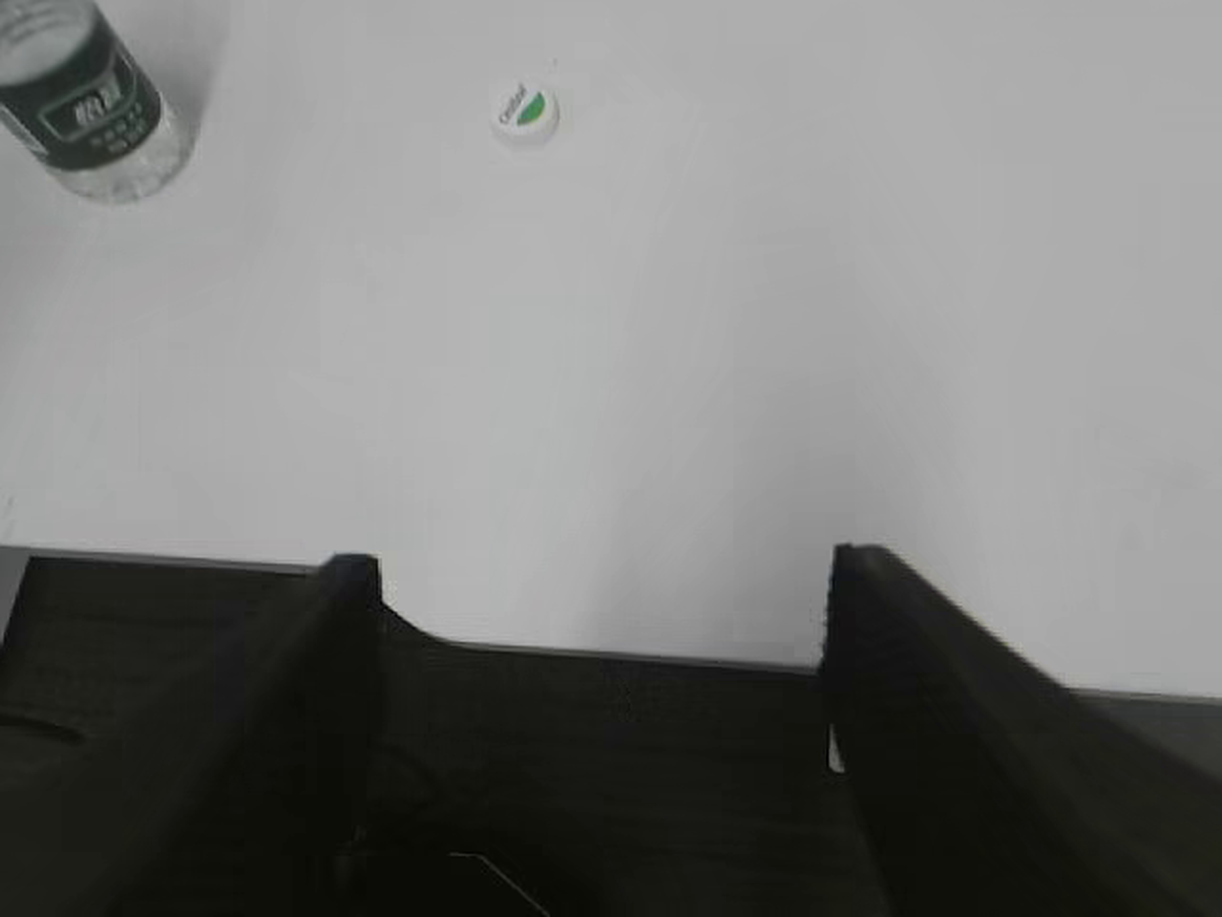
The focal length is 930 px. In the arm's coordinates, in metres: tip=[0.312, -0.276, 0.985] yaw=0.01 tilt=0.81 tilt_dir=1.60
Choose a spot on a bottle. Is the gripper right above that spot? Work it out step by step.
Bottle: at (86, 107)
Spot straight below the gripper: (608, 777)
Error right in the image ≈ -0.208 m
Error up in the image ≈ 0.242 m
Image right, in the arm's axes = (cos(yaw), sin(yaw)) = (cos(0.01), sin(0.01)) = (1.000, 0.010)
Image up, in the arm's axes = (-sin(yaw), cos(yaw)) = (-0.010, 1.000)
Move = error right × image right + error up × image up = -0.208 × (1.000, 0.010) + 0.242 × (-0.010, 1.000) = (-0.210, 0.240) m
Target = tip + move = (0.312, -0.276) + (-0.210, 0.240) = (0.102, -0.036) m
Length of the move = √((-0.210)² + 0.240²) = 0.319 m
Lined up (within 0.02 m)? 0.319 ≥ 0.02, so no
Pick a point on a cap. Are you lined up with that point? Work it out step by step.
Cap: at (526, 111)
Spot straight below the gripper: (608, 777)
Error right in the image ≈ -0.034 m
Error up in the image ≈ 0.269 m
Image right, in the arm's axes = (cos(yaw), sin(yaw)) = (cos(0.01), sin(0.01)) = (1.000, 0.010)
Image up, in the arm's axes = (-sin(yaw), cos(yaw)) = (-0.010, 1.000)
Move = error right × image right + error up × image up = -0.034 × (1.000, 0.010) + 0.269 × (-0.010, 1.000) = (-0.037, 0.269) m
Target = tip + move = (0.312, -0.276) + (-0.037, 0.269) = (0.275, -0.007) m
Length of the move = √((-0.037)² + 0.269²) = 0.272 m
Lined up (within 0.02 m)? 0.272 ≥ 0.02, so no
